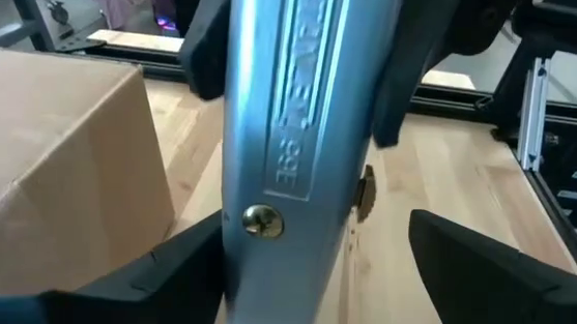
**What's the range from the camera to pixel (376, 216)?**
I'd estimate 0.375m.

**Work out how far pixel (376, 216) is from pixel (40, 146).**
Roughly 0.312m.

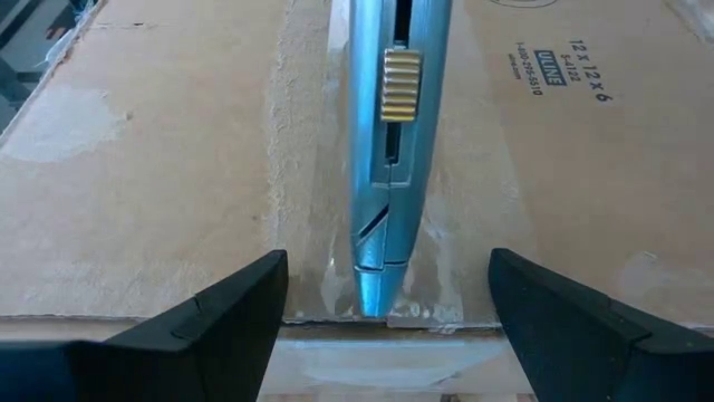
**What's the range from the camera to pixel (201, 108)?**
I'd estimate 0.148m.

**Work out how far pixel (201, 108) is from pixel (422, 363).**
Roughly 0.128m.

